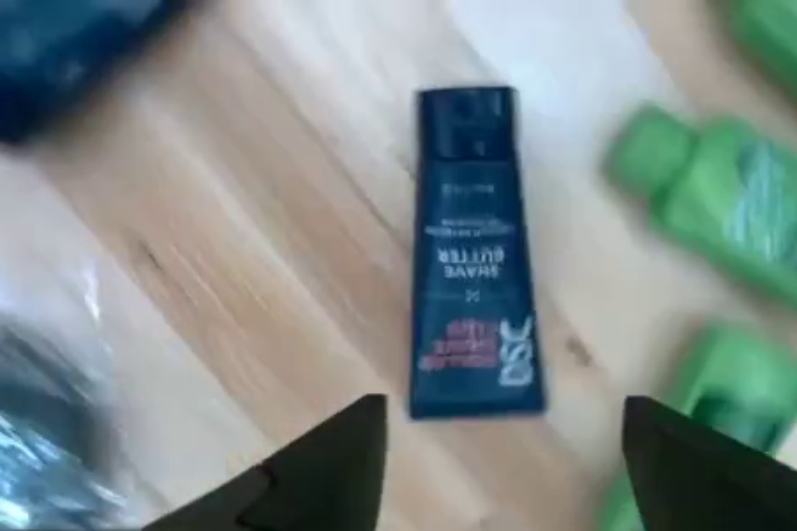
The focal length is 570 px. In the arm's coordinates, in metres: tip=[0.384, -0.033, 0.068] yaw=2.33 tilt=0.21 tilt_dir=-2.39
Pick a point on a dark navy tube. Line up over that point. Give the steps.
Dark navy tube: pixel (478, 256)
Spot straight below the gripper: (489, 352)
Offset right in the picture ≈ -0.004 m
Offset up in the picture ≈ 0.028 m
Picture right, in the arm's axes = (cos(yaw), sin(yaw)) = (cos(2.33), sin(2.33)) = (-0.688, 0.725)
Picture up, in the arm's axes = (-sin(yaw), cos(yaw)) = (-0.725, -0.688)
Move = offset right × picture right + offset up × picture up = -0.004 × (-0.688, 0.725) + 0.028 × (-0.725, -0.688) = (-0.018, -0.022) m
Goal = tip + move = (0.384, -0.033) + (-0.018, -0.022) = (0.366, -0.055) m
Distance to move = √((-0.018)² + (-0.022)²) = 0.028 m
Lined up before the move (within 0.02 m)? 0.028 ≥ 0.02, so no
